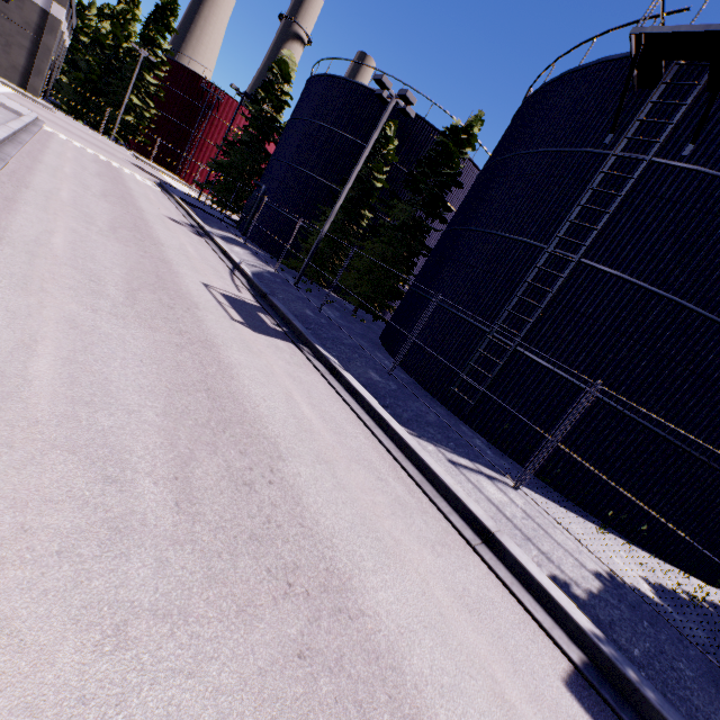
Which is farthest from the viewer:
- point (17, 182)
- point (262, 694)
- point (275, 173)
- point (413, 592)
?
point (275, 173)

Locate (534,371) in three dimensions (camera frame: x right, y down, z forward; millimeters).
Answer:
(5315, 359, 10938)

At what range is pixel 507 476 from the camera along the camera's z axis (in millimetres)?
8906

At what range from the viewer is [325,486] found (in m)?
4.87

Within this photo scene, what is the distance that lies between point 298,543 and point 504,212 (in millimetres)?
13073

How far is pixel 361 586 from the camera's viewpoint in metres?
3.68

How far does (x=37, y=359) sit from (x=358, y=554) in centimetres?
423

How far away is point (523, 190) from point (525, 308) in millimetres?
4481

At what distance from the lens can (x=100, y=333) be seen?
5.22 metres

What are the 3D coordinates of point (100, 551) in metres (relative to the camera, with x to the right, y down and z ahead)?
(-1.91, 1.41, 2.65)

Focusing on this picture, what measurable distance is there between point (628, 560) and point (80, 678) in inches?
420

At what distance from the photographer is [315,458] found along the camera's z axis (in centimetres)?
536

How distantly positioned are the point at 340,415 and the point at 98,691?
5411mm

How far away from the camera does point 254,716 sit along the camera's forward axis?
2.29 m

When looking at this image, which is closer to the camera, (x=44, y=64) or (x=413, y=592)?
(x=413, y=592)

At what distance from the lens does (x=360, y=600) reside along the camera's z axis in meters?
3.53

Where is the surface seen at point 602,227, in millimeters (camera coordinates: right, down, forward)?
(6855, -3738, 10180)

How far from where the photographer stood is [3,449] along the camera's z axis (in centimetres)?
294

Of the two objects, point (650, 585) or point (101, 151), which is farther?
point (101, 151)

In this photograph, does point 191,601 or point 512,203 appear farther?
point 512,203

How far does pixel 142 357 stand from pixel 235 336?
2.82 m

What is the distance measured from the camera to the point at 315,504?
14.5 feet

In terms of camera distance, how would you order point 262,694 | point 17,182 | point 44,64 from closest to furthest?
point 262,694 → point 17,182 → point 44,64
